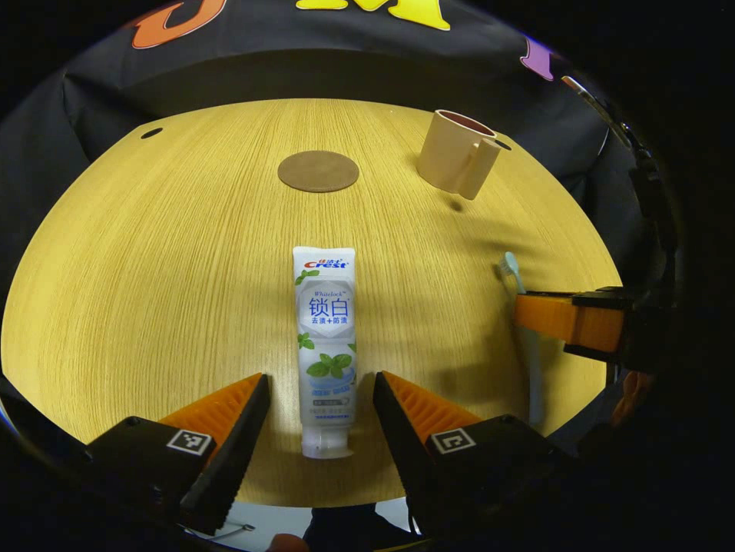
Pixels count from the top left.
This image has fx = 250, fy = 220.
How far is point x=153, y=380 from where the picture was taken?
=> Roughly 96 millimeters from the viewpoint.
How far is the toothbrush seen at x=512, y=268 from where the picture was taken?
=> Roughly 183 millimeters from the viewpoint.
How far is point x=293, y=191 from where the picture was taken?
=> Roughly 204 millimeters from the viewpoint.
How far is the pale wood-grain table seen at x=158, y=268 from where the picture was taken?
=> Roughly 136 millimeters from the viewpoint.
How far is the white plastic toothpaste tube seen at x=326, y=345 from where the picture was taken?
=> Roughly 117 millimeters from the viewpoint.
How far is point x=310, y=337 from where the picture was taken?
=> Roughly 118 millimeters from the viewpoint.
